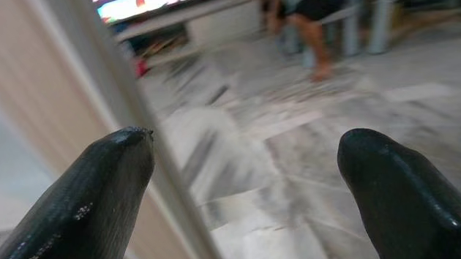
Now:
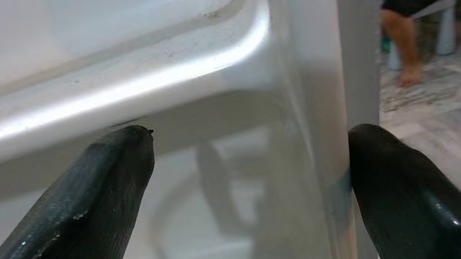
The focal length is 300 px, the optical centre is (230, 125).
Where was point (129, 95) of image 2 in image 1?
out of view
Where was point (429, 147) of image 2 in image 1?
[324, 130]
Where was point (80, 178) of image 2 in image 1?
on the gripper
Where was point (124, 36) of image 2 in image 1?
out of view
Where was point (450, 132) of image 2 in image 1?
[342, 118]
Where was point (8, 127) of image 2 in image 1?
out of view
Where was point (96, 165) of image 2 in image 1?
on the gripper
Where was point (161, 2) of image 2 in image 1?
out of view
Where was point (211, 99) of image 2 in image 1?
out of view
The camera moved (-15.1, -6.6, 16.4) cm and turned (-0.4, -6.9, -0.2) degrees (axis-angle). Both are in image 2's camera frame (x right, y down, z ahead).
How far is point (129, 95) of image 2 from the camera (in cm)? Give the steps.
Match in image 1: out of view, so can't triangulate
Depth by eye ~ 8.0 cm
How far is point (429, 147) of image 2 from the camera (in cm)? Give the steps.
Match in image 1: (324, 130)
Lens distortion: small
With the camera's turn undone = (324, 130) rotated by (0.4, 6.9, 0.2) degrees = (365, 128)
Disparity in x = 365 - 429 = -64 px
Pixels from centre = 365 - 230 = 135 px
Depth = (focal length * move right - pixels from centre * move ahead) / disparity = (300 * (-15.1) - 135 * 16.4) / (-64) = (-4530 - 2214) / (-64) = -6744 / (-64) = 105.4 cm
